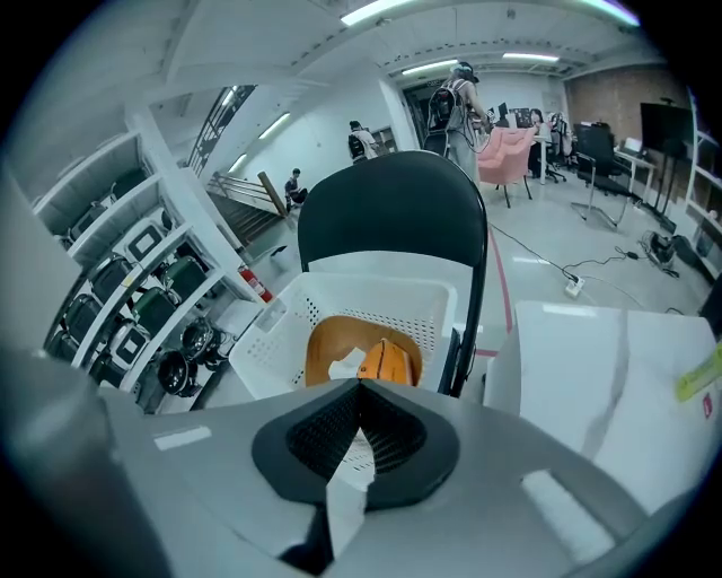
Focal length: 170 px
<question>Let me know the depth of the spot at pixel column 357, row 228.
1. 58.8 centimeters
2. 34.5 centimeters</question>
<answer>2.</answer>
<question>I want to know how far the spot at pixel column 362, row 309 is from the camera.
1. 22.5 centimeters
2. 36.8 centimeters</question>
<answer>2.</answer>
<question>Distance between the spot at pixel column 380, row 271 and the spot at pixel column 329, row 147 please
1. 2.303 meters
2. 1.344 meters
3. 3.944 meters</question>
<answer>3.</answer>
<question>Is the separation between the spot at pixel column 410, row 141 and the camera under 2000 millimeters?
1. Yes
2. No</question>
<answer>2.</answer>
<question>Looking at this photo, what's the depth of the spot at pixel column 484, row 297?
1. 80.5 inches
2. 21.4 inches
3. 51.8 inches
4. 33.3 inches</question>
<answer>4.</answer>
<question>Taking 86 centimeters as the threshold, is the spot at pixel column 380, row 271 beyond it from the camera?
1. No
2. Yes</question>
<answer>2.</answer>
